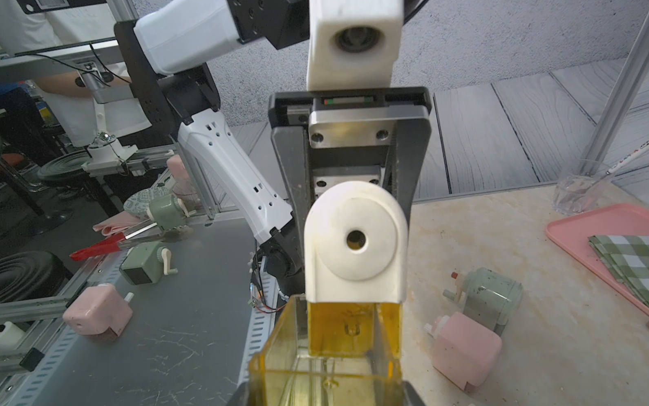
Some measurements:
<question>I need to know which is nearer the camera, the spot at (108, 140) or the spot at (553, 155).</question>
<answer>the spot at (553, 155)</answer>
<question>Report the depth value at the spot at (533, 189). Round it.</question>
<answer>about 64 centimeters</answer>
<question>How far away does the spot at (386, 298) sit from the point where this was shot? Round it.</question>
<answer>about 12 centimeters</answer>
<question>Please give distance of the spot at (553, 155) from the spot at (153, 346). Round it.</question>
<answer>about 97 centimeters</answer>
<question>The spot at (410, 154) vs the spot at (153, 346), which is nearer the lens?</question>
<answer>the spot at (410, 154)</answer>
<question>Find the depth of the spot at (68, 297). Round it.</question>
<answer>about 55 centimeters</answer>
